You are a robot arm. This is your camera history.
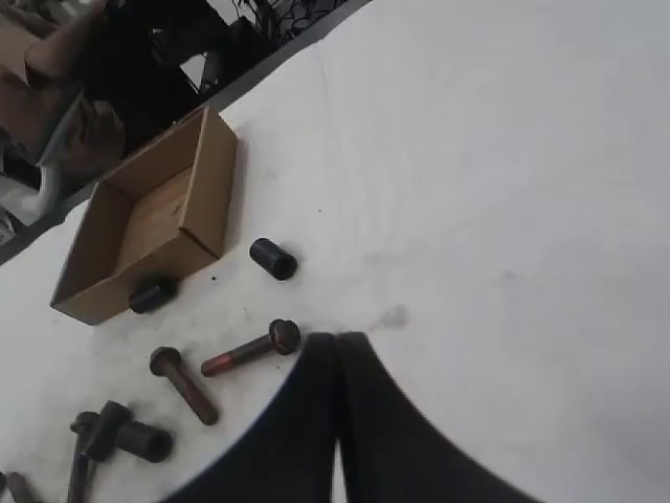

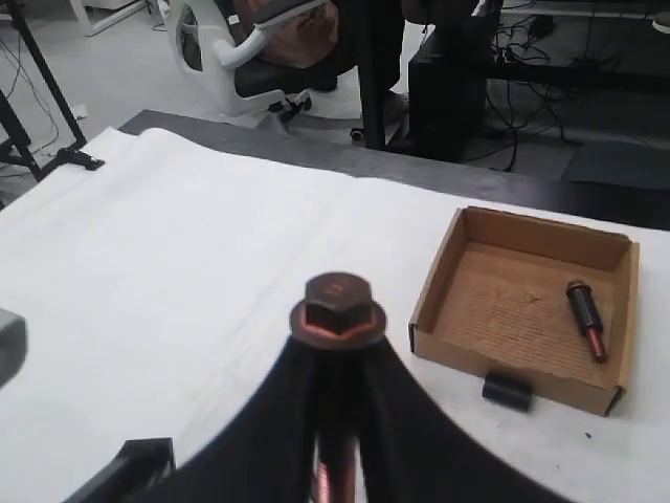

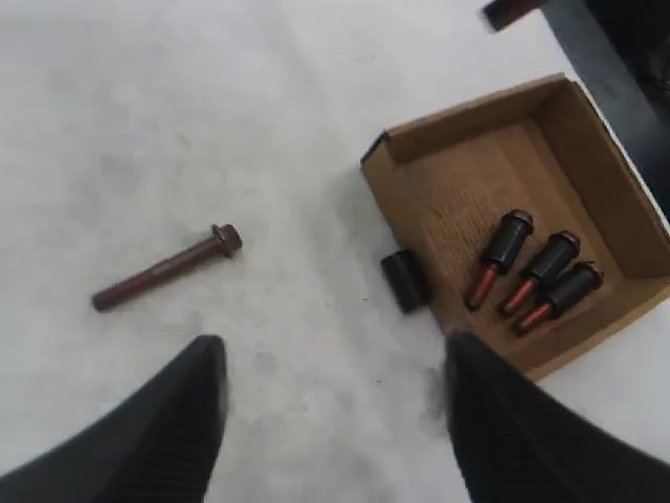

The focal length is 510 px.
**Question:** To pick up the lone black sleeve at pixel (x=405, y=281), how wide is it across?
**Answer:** About 2.1 cm

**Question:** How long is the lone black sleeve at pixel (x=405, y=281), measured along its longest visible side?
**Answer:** About 3.4 cm

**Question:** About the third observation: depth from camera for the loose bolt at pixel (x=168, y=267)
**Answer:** About 25.2 cm

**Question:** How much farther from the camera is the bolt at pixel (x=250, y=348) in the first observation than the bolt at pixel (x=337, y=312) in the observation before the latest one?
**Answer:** 19.6 cm

